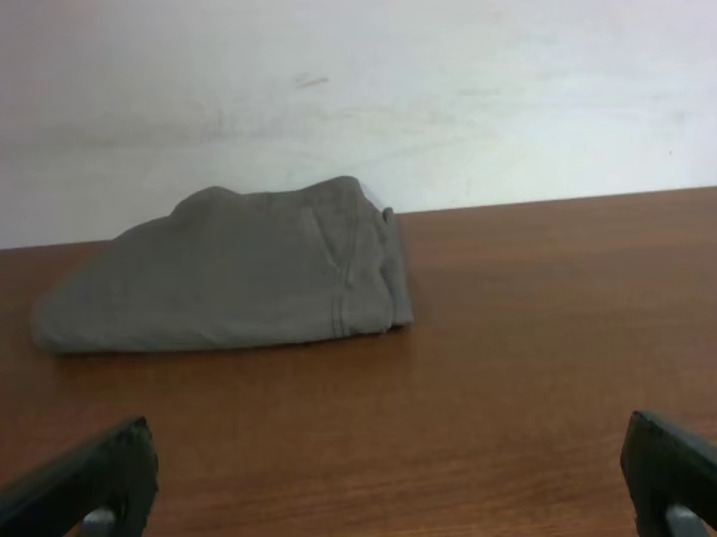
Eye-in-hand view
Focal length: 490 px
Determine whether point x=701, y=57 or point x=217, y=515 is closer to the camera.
Point x=217, y=515.

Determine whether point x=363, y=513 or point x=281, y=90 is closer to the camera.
Point x=363, y=513.

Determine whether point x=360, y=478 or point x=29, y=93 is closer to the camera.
Point x=360, y=478.

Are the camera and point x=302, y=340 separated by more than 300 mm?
Yes.

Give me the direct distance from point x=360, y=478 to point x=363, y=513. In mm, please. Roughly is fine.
About 24 mm.

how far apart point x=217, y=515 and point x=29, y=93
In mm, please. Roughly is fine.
About 526 mm.

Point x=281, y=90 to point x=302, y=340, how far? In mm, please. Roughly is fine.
About 311 mm.

